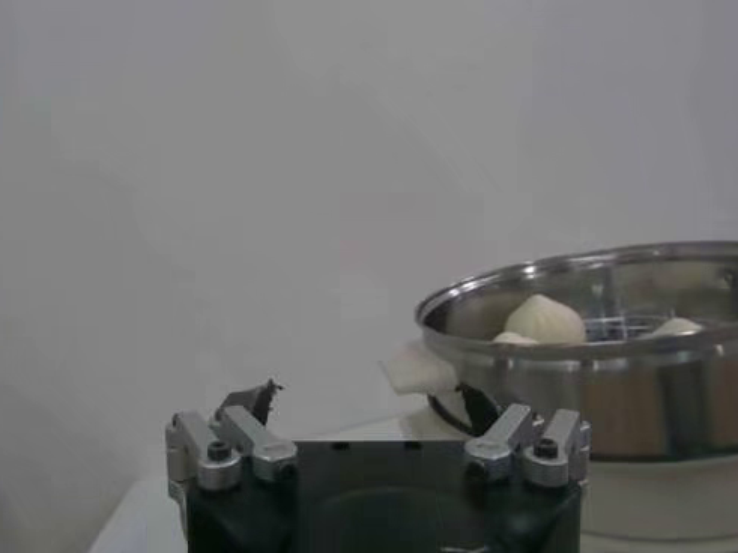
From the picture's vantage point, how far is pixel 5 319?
633 mm

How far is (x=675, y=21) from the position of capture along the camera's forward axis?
28.71 inches

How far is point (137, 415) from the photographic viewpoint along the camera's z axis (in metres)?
0.681

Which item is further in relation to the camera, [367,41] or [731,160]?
[731,160]

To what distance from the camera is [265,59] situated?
642 millimetres

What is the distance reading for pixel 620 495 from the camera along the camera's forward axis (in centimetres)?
28.6

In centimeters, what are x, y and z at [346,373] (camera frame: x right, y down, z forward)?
(-3.4, 14.2, 72.3)

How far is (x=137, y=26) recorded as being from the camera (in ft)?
2.002

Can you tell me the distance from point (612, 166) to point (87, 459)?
2.855ft

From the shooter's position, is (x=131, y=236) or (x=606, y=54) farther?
(x=606, y=54)

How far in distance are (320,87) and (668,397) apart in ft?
1.804

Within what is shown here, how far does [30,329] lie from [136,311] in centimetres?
14.1

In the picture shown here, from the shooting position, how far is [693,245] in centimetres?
45.5

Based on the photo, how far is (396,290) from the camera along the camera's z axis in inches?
28.25

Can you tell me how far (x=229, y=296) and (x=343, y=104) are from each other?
306mm

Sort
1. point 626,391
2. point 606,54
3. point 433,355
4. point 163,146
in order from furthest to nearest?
point 606,54 → point 163,146 → point 433,355 → point 626,391

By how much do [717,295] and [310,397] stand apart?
0.504m

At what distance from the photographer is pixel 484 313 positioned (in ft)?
1.643

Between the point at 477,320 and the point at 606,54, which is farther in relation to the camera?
the point at 606,54

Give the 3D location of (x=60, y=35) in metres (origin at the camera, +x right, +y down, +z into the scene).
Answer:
(-0.388, -0.303, 0.596)

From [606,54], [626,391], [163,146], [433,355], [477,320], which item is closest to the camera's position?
[626,391]

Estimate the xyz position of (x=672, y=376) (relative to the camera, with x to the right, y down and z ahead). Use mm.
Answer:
(160, 53, 268)

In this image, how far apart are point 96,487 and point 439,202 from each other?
2.102 feet
